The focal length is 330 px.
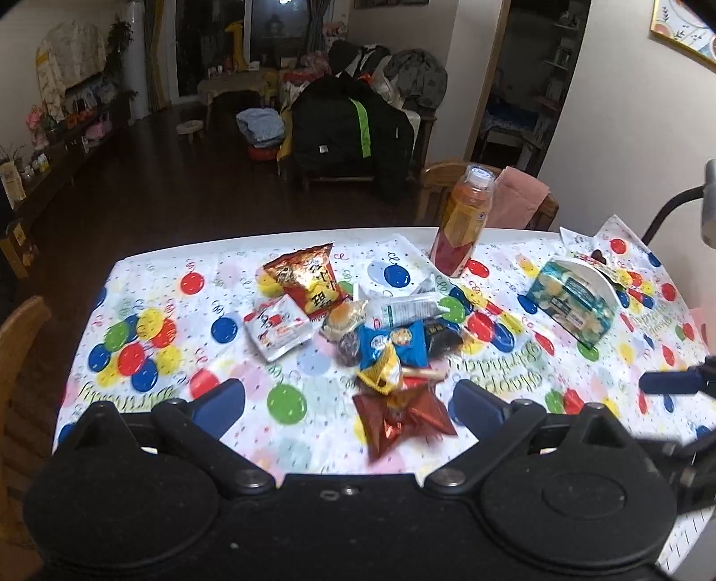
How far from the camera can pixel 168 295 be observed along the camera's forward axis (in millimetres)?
453

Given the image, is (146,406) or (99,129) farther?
(99,129)

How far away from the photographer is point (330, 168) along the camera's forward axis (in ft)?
5.965

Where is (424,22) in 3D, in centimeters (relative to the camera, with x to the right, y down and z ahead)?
(50.6, -197.3, 166.2)

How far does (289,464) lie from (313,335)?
0.175m

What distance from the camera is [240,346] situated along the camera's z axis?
41.2 centimetres

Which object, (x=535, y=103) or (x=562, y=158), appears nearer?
(x=562, y=158)

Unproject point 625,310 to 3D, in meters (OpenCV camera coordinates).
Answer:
(0.589, 0.013, 0.539)

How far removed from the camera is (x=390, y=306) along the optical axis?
0.441 meters

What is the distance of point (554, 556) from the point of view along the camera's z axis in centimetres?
3.3

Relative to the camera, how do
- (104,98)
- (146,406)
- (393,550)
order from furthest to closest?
(104,98) → (146,406) → (393,550)

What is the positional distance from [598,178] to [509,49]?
3733 mm

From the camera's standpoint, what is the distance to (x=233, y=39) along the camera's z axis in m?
3.130

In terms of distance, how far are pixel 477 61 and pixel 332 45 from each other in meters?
2.814

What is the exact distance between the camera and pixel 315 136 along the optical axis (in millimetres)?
1648

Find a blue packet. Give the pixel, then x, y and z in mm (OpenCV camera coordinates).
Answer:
[397,340], at (56, 44, 403)

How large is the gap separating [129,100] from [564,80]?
477.2cm

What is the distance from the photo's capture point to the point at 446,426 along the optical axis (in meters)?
0.323
